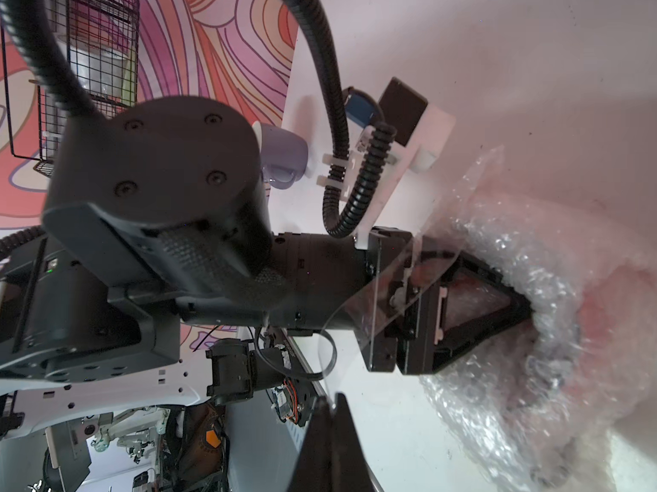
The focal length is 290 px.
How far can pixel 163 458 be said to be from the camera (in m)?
0.792

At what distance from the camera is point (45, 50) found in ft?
0.284

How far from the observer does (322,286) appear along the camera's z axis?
0.167 m

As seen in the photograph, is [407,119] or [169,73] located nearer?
[407,119]

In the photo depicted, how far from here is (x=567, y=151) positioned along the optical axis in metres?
0.190

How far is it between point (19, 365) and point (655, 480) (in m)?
0.332

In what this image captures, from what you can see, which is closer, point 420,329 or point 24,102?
point 420,329

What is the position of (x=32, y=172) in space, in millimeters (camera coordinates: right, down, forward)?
(-509, -118, 508)

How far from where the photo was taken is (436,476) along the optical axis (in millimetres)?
255

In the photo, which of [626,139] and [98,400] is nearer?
[626,139]

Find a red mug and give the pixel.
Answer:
[603, 302]

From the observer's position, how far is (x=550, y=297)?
114mm

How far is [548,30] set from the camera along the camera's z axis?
0.206 metres

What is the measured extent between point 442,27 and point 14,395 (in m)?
0.543

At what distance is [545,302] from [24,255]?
0.880 feet

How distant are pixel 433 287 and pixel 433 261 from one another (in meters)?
0.013

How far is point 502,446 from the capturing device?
0.126 m

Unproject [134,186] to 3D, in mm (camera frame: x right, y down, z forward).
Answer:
(-66, -19, 100)
